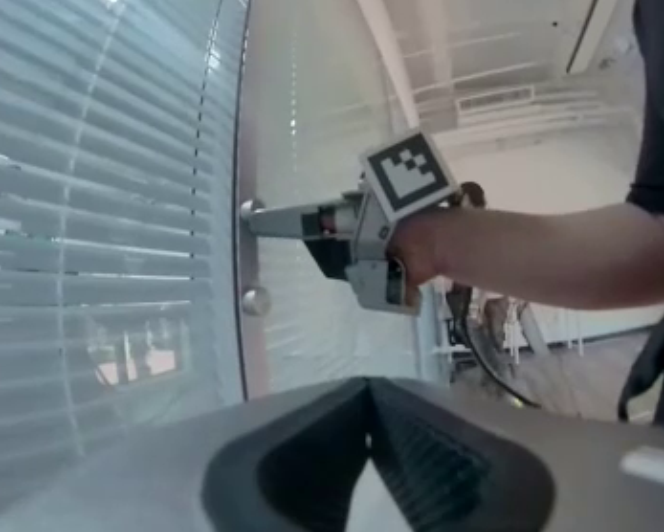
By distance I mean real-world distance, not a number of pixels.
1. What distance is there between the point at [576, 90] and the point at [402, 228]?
I'd say 3687mm.
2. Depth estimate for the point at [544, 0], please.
That's 1487mm.
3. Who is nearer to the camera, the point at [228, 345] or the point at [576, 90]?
That would be the point at [228, 345].
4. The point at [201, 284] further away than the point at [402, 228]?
Yep.
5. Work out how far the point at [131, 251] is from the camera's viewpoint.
Somewhere near 211mm.
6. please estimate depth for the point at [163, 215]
Roughly 239mm from the viewpoint.
